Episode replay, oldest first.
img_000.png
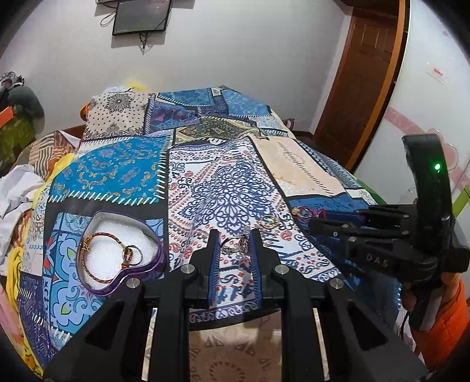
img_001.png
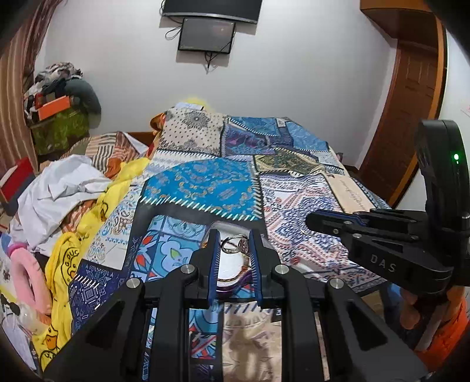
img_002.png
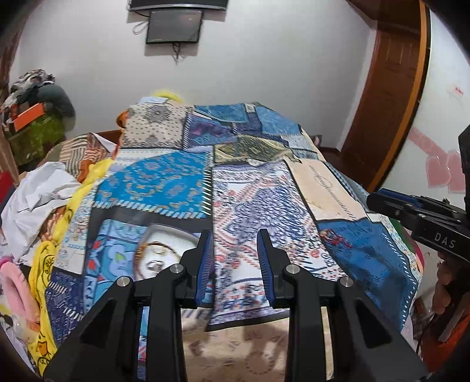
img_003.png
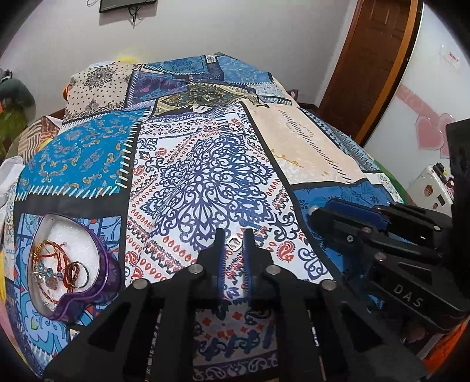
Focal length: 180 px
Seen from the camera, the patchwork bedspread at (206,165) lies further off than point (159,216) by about 26 mm.
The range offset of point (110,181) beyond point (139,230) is 27 mm.
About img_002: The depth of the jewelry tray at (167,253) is 203 mm.
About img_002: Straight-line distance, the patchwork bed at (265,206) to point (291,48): 1620 mm.
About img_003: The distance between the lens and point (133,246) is 137 mm.
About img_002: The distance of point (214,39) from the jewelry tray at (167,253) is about 1475 mm.
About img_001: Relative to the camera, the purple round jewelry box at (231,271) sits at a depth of 199 mm.
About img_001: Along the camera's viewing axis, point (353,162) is 2021 mm out.
